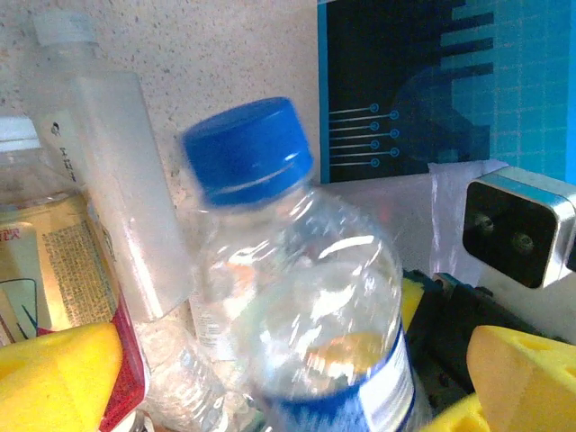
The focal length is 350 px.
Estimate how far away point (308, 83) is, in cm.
63.0
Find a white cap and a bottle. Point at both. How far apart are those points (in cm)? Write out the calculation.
White cap: at (57, 26), depth ≈ 20.3 cm
Bottle: at (86, 107), depth ≈ 20.4 cm
Gap across the image ≈ 5.0 cm
Depth gap = 20.4 − 20.3 = 0.1 cm
Straight-line distance = √(gap across the image² + depth gap²) = √(5.0² + 0.1²) = 5.0 cm
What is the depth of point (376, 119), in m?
0.708
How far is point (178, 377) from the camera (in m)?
0.271
